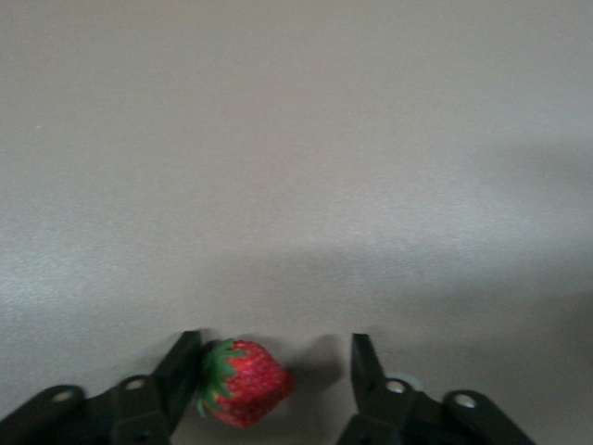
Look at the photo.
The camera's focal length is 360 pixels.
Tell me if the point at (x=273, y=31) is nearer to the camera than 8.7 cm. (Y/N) N
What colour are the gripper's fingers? Black
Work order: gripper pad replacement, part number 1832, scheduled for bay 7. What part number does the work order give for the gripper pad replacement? The work order gives part number 1832.
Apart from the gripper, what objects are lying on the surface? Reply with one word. Strawberry
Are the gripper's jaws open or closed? Open
